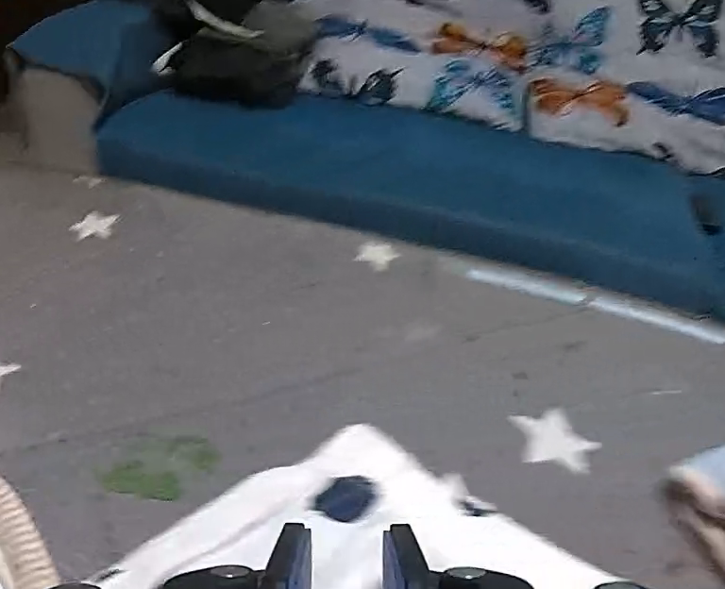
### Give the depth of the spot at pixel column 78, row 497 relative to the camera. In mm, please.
194

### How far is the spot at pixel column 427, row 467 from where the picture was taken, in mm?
218

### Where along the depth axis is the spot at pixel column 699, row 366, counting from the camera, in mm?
276

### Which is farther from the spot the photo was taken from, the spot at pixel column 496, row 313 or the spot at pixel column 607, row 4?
spot at pixel column 607, row 4

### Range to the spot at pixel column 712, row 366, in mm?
277

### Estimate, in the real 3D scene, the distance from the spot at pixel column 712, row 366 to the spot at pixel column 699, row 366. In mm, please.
7

